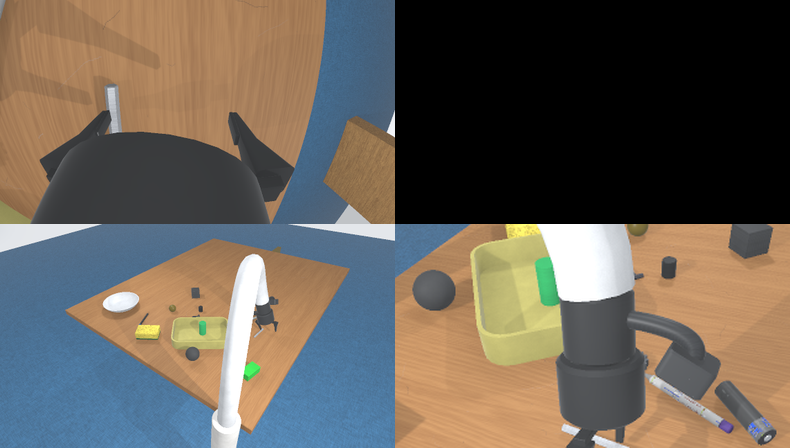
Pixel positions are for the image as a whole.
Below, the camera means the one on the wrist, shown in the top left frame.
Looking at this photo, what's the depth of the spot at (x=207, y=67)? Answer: 12.9cm
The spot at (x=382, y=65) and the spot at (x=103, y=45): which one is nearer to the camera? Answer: the spot at (x=103, y=45)
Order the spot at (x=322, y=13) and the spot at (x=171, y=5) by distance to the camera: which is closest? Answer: the spot at (x=171, y=5)
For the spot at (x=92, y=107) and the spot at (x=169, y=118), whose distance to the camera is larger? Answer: the spot at (x=169, y=118)
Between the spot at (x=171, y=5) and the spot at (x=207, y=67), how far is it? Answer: 4.6cm
